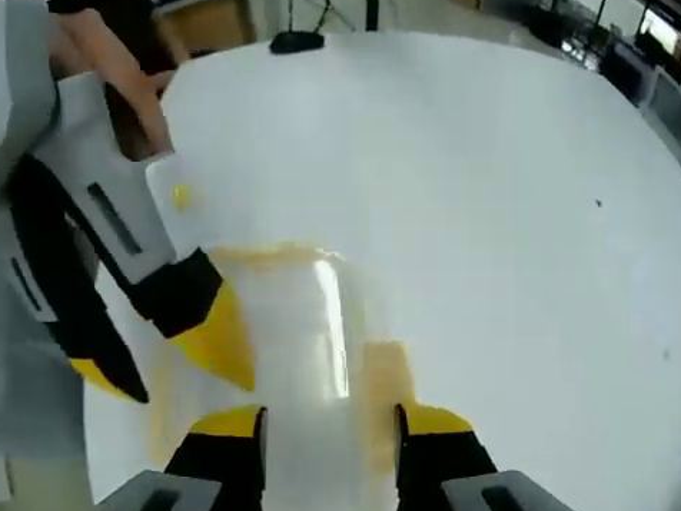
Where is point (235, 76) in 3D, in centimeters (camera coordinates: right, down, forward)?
(-16.9, -29.5, 41.2)

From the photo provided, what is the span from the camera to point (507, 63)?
0.464m

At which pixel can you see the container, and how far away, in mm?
(295, 368), 201 mm

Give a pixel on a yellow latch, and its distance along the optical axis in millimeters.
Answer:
(384, 375), 198 millimeters

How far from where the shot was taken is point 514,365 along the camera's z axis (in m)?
0.196

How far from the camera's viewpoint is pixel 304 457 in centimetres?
17.0

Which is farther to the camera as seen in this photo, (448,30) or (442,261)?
(448,30)

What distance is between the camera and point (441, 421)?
0.287 ft

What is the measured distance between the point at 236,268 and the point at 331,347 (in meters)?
0.101

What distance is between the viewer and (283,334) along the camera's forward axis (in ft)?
0.701

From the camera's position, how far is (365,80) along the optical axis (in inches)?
15.17

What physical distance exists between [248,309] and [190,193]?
149 mm

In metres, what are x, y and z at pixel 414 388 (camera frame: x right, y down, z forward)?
(0.052, 0.092, 0.192)

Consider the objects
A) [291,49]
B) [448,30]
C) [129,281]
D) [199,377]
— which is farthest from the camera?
[448,30]

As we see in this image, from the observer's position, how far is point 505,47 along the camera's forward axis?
520mm

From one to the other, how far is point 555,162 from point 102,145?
0.437 metres

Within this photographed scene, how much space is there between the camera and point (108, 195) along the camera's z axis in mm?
65

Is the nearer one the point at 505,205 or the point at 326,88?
the point at 505,205

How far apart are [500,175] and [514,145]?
0.243 feet
